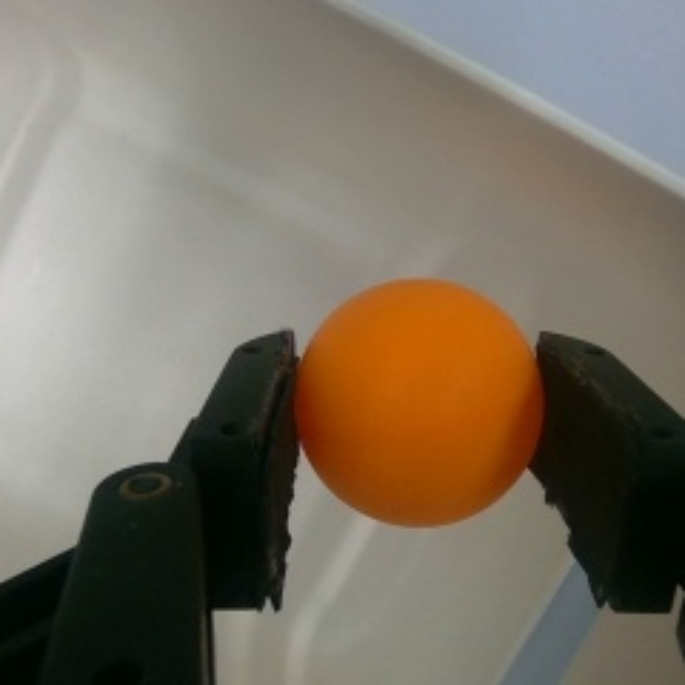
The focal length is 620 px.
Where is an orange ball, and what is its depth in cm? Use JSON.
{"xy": [418, 392], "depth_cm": 7.7}
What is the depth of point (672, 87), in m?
0.214
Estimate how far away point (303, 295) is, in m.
0.231
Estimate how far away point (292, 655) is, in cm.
24.6
